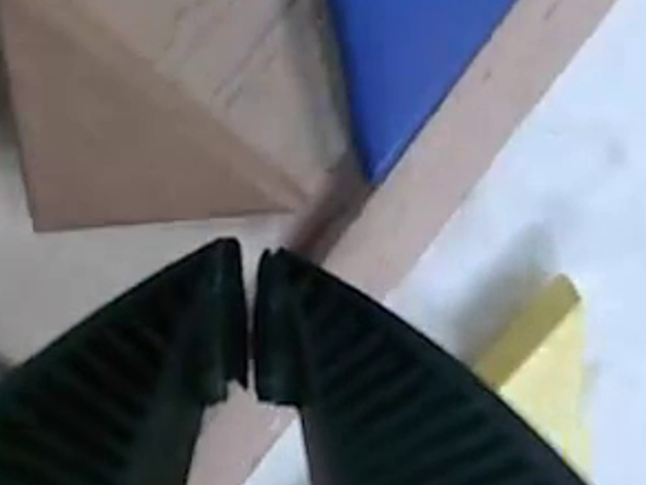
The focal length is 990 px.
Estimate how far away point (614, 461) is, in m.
0.142
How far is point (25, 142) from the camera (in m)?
0.125
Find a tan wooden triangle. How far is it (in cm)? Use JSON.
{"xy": [117, 115], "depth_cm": 12.4}
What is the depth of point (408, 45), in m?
0.120
